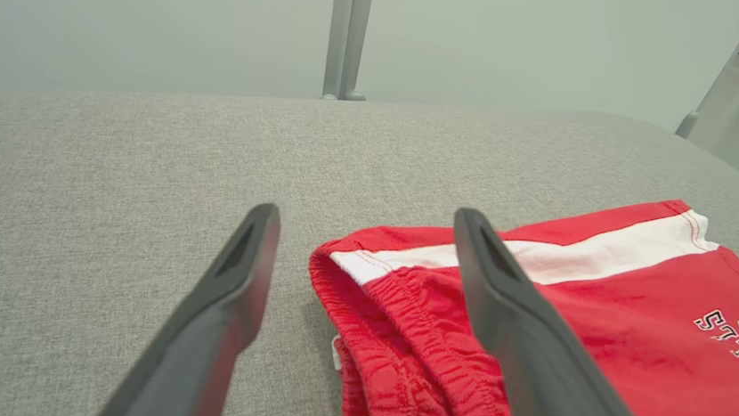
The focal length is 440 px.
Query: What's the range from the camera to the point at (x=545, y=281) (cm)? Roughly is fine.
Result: approximately 25 centimetres
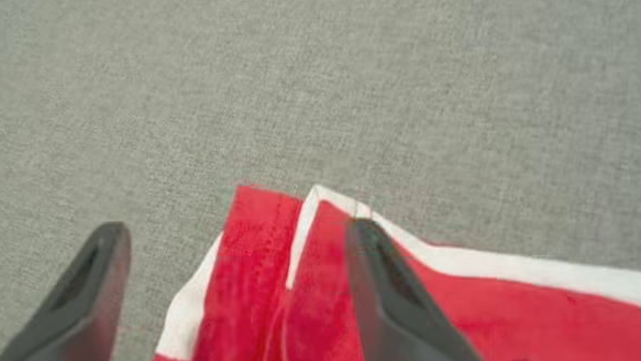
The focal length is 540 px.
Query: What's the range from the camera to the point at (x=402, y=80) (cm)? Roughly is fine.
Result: approximately 22 centimetres
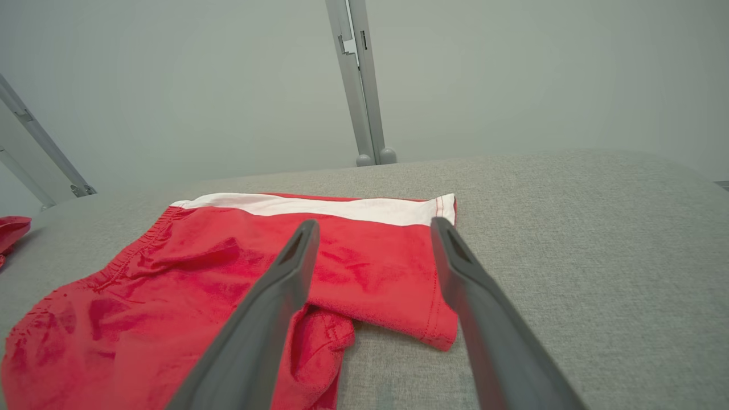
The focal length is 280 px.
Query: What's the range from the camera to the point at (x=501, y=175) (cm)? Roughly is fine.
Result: approximately 31 centimetres
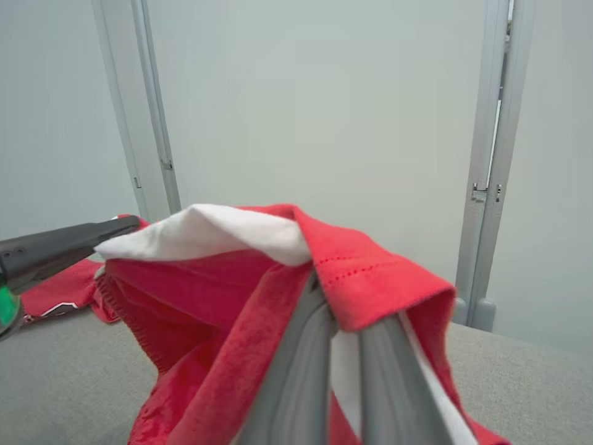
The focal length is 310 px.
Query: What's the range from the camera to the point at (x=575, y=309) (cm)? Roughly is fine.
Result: approximately 49 centimetres
